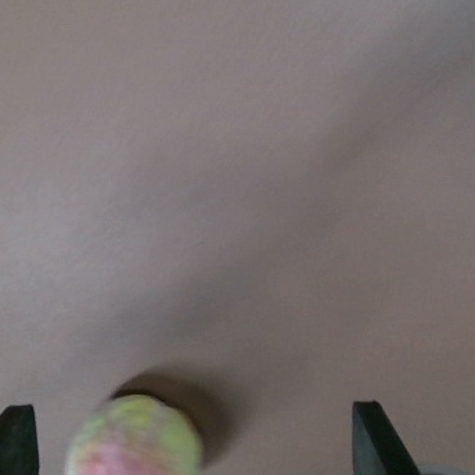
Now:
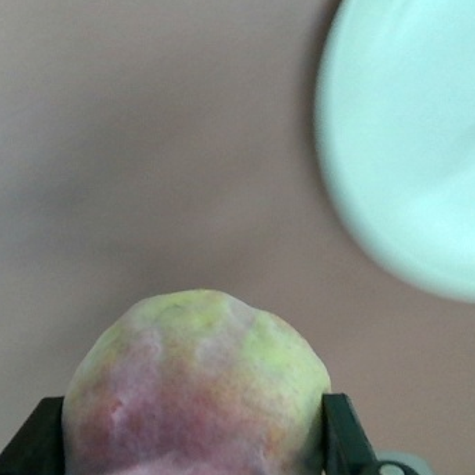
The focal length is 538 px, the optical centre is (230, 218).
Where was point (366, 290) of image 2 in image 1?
out of view
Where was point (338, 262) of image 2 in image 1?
out of view
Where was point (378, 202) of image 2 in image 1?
out of view
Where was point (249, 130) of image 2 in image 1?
out of view
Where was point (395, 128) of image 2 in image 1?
out of view
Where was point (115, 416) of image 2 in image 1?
moved
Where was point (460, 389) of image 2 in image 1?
out of view
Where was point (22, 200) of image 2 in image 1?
out of view
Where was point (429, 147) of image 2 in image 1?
out of view
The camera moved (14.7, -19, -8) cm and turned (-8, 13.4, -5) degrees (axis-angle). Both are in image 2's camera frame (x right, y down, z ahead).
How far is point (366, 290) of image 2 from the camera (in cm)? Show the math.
Match in image 1: out of view, so can't triangulate
Depth by eye: about 31.7 cm
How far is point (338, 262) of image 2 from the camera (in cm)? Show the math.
Match in image 1: out of view, so can't triangulate
Depth by eye: about 30.9 cm
